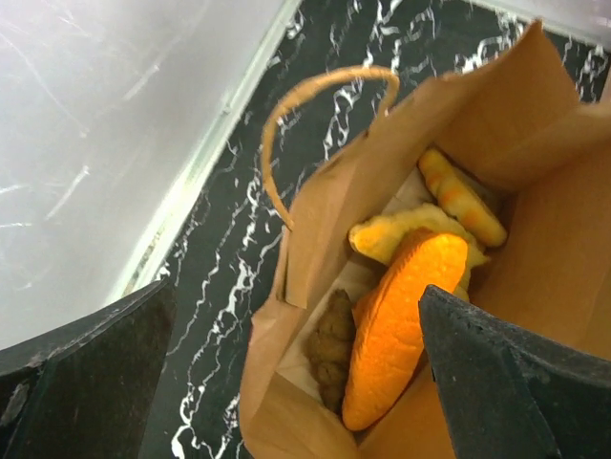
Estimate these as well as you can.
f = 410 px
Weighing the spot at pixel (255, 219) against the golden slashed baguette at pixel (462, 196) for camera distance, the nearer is the golden slashed baguette at pixel (462, 196).
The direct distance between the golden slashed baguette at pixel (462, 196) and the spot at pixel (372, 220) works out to 0.099 m.
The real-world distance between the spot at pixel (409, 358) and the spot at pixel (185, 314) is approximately 0.260 m.
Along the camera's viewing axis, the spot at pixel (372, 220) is 0.418 m out.
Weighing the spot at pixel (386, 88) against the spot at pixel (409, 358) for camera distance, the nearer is the spot at pixel (409, 358).
